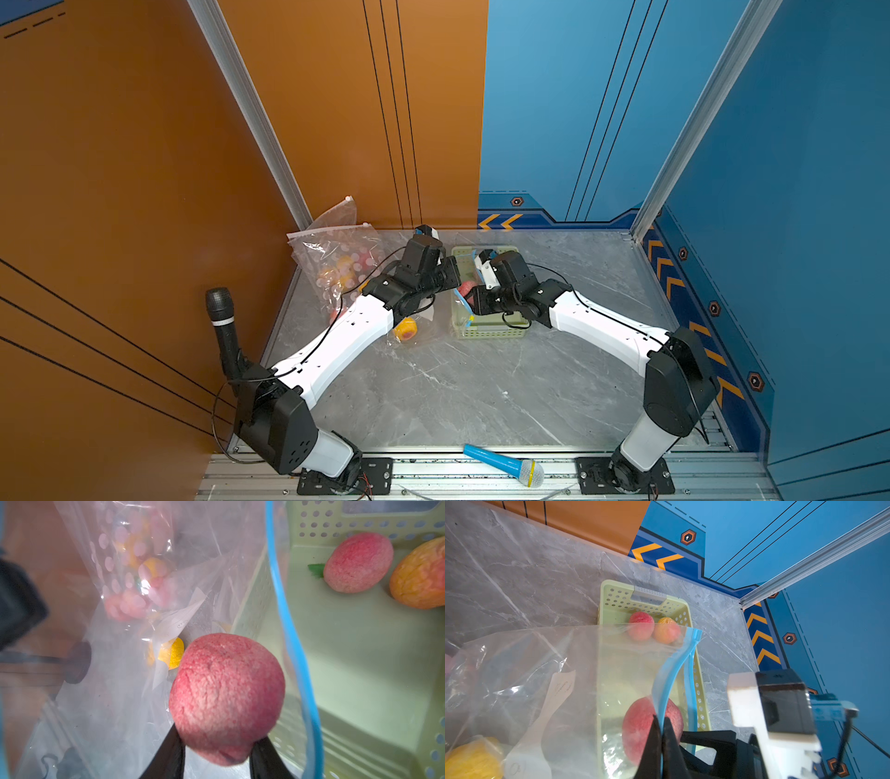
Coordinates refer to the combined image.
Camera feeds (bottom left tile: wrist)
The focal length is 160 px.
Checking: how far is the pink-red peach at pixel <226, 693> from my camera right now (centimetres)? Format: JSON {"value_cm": 6.8}
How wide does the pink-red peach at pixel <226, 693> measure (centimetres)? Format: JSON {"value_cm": 5.2}
